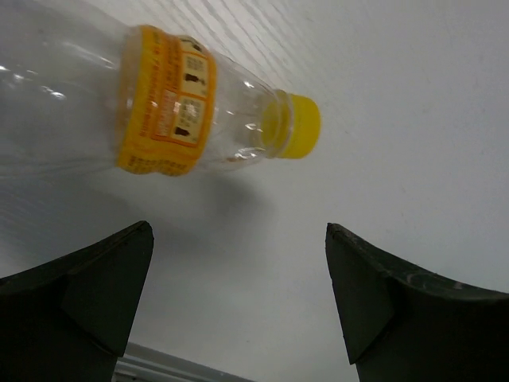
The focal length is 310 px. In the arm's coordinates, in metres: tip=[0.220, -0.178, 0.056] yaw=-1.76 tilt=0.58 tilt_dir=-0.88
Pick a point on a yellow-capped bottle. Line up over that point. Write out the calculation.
Yellow-capped bottle: pixel (101, 93)
Going straight down, the gripper lands at: (210, 191)
Error right in the image ≈ -0.050 m
Error up in the image ≈ 0.059 m
Image right, in the arm's axes = (cos(yaw), sin(yaw)) = (cos(-1.76), sin(-1.76)) = (-0.188, -0.982)
Image up, in the arm's axes = (-sin(yaw), cos(yaw)) = (0.982, -0.188)
Move = error right × image right + error up × image up = -0.050 × (-0.188, -0.982) + 0.059 × (0.982, -0.188) = (0.067, 0.038) m
New position = tip + move = (0.220, -0.178) + (0.067, 0.038) = (0.287, -0.140) m
Length of the move = √(0.067² + 0.038²) = 0.077 m
Already lined up (within 0.02 m)? 0.077 ≥ 0.02, so no
